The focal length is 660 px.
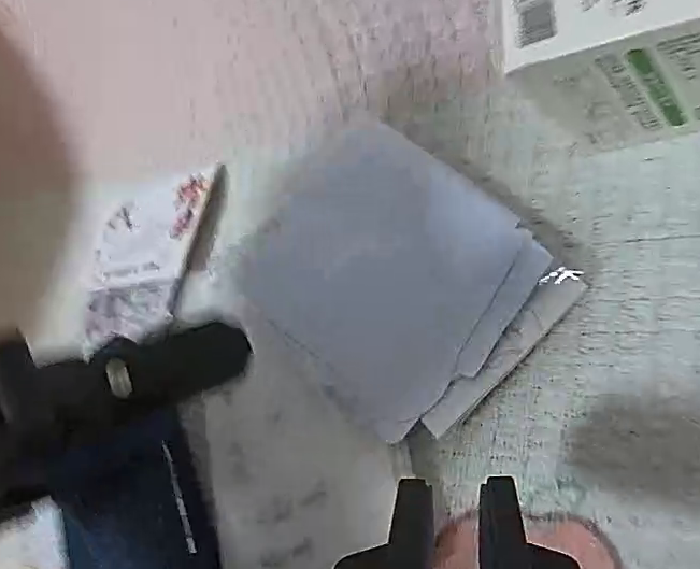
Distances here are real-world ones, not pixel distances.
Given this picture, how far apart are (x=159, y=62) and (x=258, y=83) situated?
2.48 inches

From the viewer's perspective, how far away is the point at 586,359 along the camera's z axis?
0.15 m

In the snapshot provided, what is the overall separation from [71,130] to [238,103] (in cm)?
15.4

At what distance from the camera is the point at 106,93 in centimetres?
33.6

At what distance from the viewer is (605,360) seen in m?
0.15

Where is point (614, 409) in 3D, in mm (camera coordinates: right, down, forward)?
(60, 29, 142)

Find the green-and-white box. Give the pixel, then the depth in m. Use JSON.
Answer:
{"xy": [695, 6], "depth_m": 0.120}

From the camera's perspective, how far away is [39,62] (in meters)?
0.35

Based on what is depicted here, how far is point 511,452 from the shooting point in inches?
6.10

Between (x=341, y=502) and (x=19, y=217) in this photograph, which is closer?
(x=341, y=502)

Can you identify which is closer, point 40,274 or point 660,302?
point 660,302

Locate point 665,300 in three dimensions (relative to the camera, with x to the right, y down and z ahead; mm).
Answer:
(73, 3, 142)

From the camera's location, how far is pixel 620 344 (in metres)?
0.15

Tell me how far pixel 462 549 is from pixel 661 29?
0.433ft

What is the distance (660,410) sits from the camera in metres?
0.13

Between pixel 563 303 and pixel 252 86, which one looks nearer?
pixel 563 303

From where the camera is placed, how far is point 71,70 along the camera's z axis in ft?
1.10

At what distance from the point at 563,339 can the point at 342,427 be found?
0.06m

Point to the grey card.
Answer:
(394, 286)
